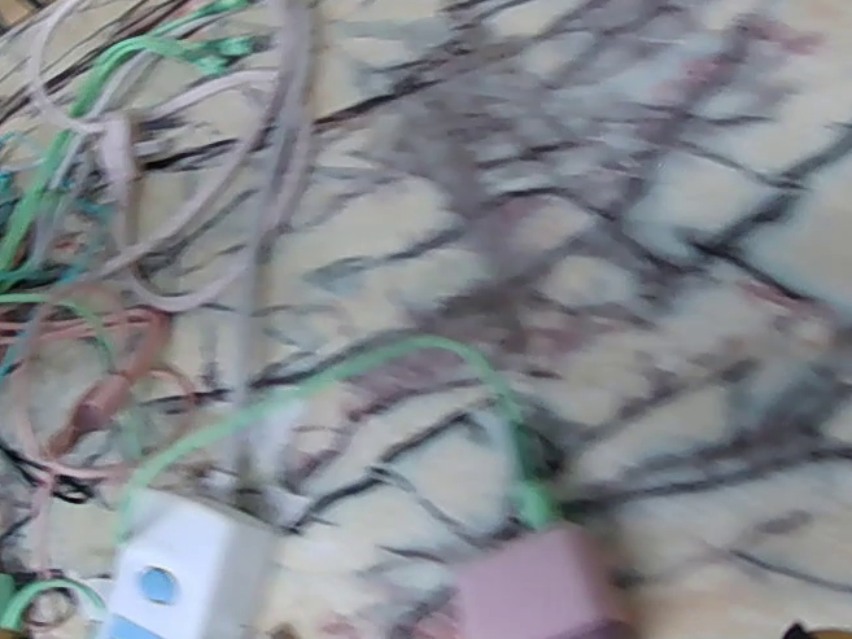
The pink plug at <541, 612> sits 0.142 m from the gripper's fingertips.
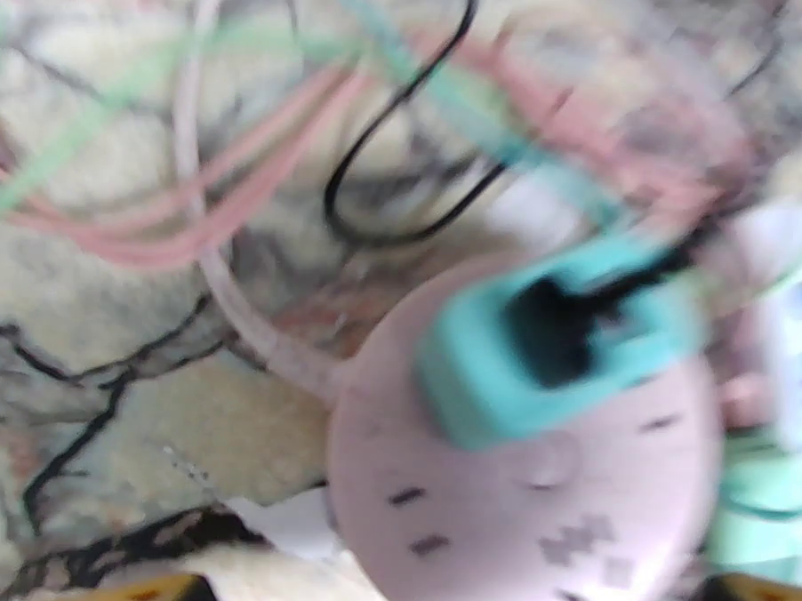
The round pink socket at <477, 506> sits 0.042 m from the gripper's fingertips.
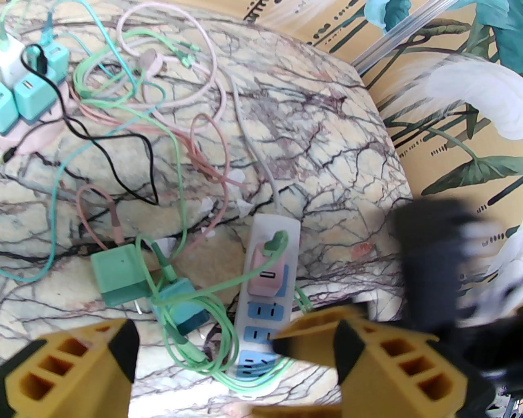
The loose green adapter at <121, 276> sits 0.136 m from the gripper's fingertips.
